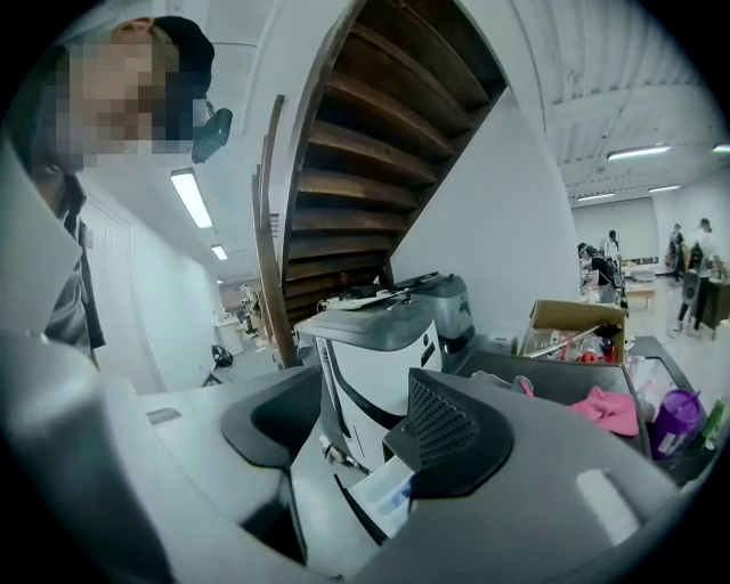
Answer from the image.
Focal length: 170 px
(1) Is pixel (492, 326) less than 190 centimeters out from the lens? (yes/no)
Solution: yes
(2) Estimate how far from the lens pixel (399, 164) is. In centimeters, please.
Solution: 101
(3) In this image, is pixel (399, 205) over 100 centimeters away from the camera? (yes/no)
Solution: yes
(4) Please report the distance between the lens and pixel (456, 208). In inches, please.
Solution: 50
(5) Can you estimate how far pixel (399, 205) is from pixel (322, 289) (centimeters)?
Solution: 118
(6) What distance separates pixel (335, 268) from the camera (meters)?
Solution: 1.68
